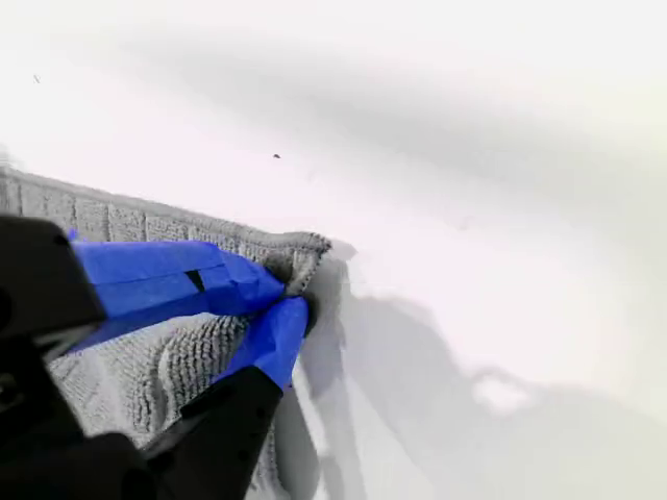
(1) By what amount is the point at (310,121) deeper than the point at (597,217)?
Solution: 0.030m
(2) Is the distance from the camera to the point at (299,215) greater than the distance to the point at (547,347)? Answer yes or no.
Solution: yes
(3) Please compare the point at (412,376) and the point at (499,72) and say which is nearer to the camera.
Solution: the point at (499,72)
(4) Determine whether the point at (489,179) is positioned at a distance of less than 0.08m from the camera. Answer yes or no.
Solution: no
(5) how far the point at (299,215) from the point at (499,72)
Solution: 0.075m
(6) Please determine how far apart the point at (489,179) and the point at (412,376) are.
Solution: 0.066m
